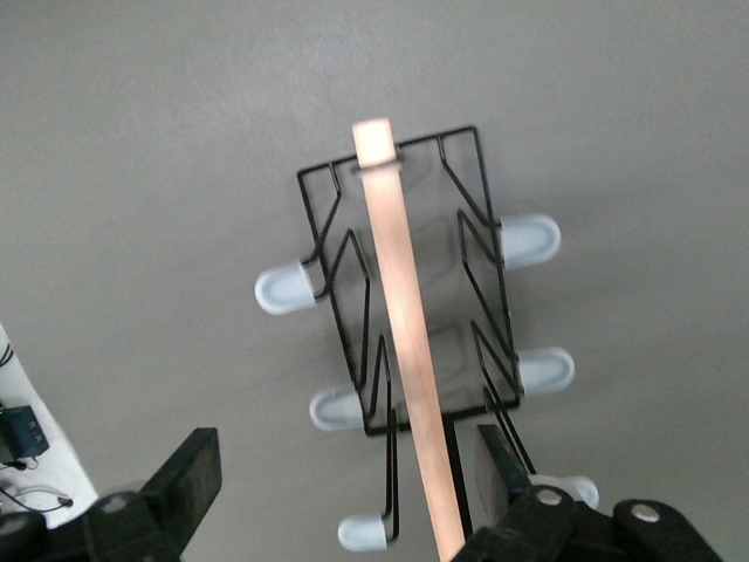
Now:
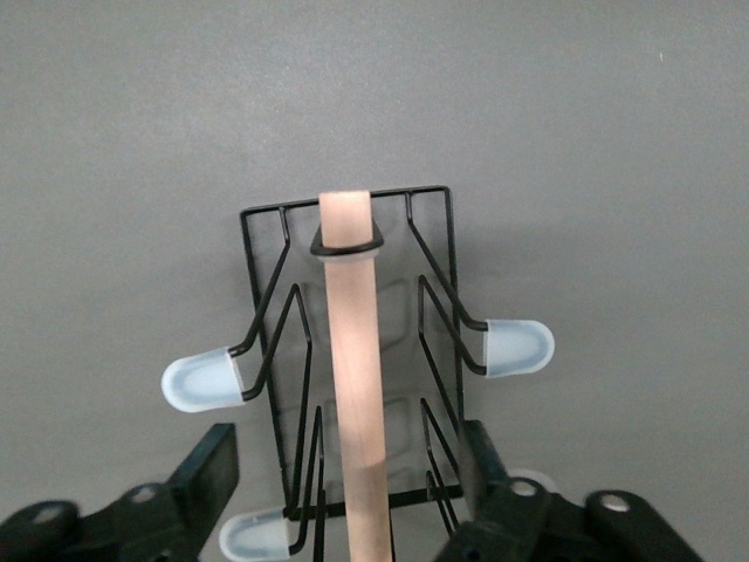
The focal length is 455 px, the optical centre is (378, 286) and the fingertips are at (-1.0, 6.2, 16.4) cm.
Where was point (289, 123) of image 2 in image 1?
[329, 89]
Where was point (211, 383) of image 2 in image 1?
[290, 289]
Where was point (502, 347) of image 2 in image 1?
[516, 240]
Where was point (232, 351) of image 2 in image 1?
[302, 260]
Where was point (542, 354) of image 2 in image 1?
[551, 244]
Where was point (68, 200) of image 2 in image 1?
[159, 182]
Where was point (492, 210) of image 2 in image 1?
[519, 144]
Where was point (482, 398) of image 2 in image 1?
[529, 318]
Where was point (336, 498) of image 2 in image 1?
[405, 416]
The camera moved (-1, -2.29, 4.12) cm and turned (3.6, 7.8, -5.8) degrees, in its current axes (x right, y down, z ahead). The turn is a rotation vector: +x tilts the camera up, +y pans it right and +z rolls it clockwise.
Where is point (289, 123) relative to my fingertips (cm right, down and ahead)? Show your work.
Same point in image 1: (329, 89)
Lens distortion: small
With the camera's turn undone = (329, 89) rotated by (-3.6, -7.8, 5.8) degrees = (286, 111)
Shift in y = 111 − 123 = -12 px
Pixels from centre = 111 − 286 = -175 px
Depth = (focal length × move down − pixels from centre × move ahead) / shift = (455 × (-2.29) − (-175) × 4.12) / (-12) = (-1041.95 − (-721)) / (-12) = -320.95 / (-12) = 26.7 cm
Right of the camera = (x − centre x) × depth / focal length = (289 − 378) × 26.7 / 455 = -5.2 cm
Down from the camera = (y − centre y) × depth / focal length = (123 − 286) × 26.7 / 455 = -9.6 cm
Offset = (right, down, depth) − fingertips = (-5.2, -9.6, 26.7) − (-1.0, 6.2, 16.4) = (-4.2, -15.8, 10.3) cm
Would the fingertips close on that exact spot? no
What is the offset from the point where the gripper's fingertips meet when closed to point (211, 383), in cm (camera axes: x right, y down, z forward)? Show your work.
Same point in image 1: (290, 289)
Lens distortion: small
With the camera's turn undone = (290, 289) rotated by (-3.6, -7.8, 5.8) degrees = (222, 306)
Shift in y = 306 − 383 = -77 px
Pixels from centre = 306 − 286 = 20 px
Depth = (focal length × move down − pixels from centre × move ahead) / shift = (455 × (-2.29) − 20 × 4.12) / (-77) = (-1041.95 − 82.4) / (-77) = -1124.35 / (-77) = 14.6 cm
Right of the camera = (x − centre x) × depth / focal length = (211 − 378) × 14.6 / 455 = -5.4 cm
Down from the camera = (y − centre y) × depth / focal length = (383 − 286) × 14.6 / 455 = 3.1 cm
Offset = (right, down, depth) − fingertips = (-5.4, 3.1, 14.6) − (-1.0, 6.2, 16.4) = (-4.4, -3.1, -1.8) cm
Would the fingertips close on that exact spot? no
